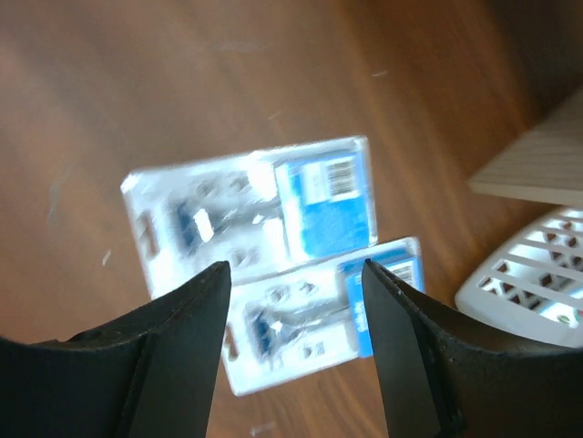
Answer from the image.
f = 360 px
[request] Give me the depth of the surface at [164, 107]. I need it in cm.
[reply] Roughly 27.2 centimetres from the viewpoint.
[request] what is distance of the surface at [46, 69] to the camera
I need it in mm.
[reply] The depth is 251 millimetres.
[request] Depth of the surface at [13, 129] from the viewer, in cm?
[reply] It's about 25.3 centimetres away.
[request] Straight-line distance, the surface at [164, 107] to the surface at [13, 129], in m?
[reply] I get 0.105 metres.
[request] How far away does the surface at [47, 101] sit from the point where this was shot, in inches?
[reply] Approximately 10.0 inches.
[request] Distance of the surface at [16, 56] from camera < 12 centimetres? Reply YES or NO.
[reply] NO
